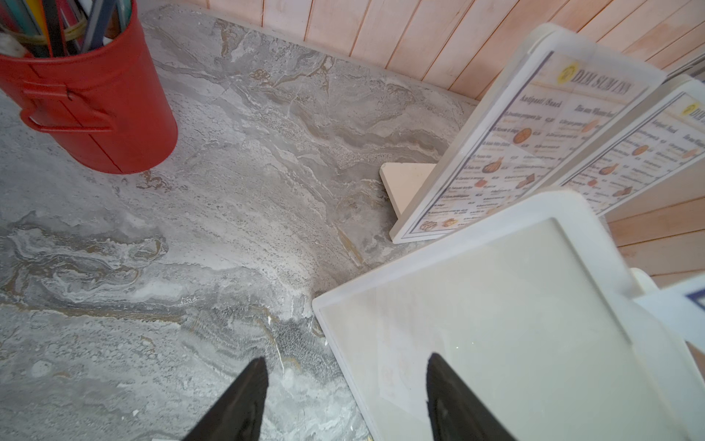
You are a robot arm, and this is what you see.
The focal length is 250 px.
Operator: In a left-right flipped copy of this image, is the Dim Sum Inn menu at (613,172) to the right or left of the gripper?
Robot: left
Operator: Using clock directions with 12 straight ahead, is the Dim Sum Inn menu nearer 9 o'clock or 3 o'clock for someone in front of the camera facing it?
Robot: 9 o'clock
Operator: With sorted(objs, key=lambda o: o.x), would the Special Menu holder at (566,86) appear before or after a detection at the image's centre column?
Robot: after
